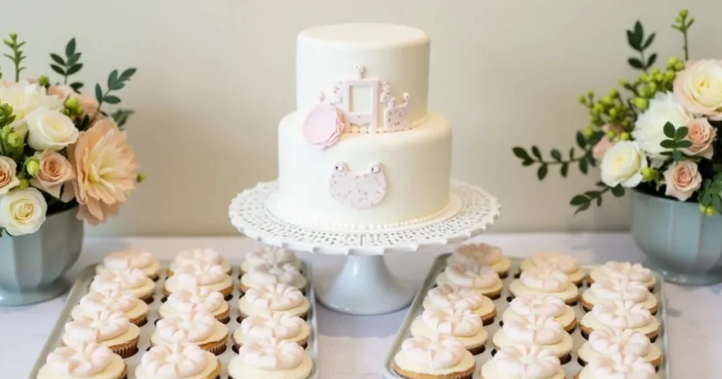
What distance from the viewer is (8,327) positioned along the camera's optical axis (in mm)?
1181

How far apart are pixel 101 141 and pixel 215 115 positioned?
30cm

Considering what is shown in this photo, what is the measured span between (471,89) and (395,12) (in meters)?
0.19

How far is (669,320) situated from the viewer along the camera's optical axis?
3.98 ft

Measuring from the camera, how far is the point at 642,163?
49.4 inches

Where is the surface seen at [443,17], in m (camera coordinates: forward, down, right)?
(1.43, -0.29, 0.14)

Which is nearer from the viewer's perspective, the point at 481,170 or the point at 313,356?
the point at 313,356

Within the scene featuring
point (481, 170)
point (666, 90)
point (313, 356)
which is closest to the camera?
point (313, 356)

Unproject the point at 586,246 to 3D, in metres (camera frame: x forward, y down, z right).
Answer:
(1.50, 0.10, 0.40)

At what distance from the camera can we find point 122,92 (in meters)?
1.46

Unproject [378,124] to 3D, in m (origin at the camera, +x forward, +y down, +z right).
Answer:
(1.13, -0.09, 0.02)

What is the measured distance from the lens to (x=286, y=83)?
1458mm

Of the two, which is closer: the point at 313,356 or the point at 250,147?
the point at 313,356

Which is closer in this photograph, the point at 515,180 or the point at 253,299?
the point at 253,299

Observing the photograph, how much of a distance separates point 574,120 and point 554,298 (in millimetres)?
459

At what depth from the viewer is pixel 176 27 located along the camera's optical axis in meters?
1.43

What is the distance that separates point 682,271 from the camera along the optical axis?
1.33 m

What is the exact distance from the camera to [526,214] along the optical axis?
1.56m

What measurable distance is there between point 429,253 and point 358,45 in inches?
19.9

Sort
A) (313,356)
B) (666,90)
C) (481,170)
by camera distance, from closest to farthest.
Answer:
1. (313,356)
2. (666,90)
3. (481,170)

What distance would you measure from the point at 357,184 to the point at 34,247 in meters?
0.48

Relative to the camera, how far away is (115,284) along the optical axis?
3.94ft

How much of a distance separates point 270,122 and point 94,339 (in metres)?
0.56
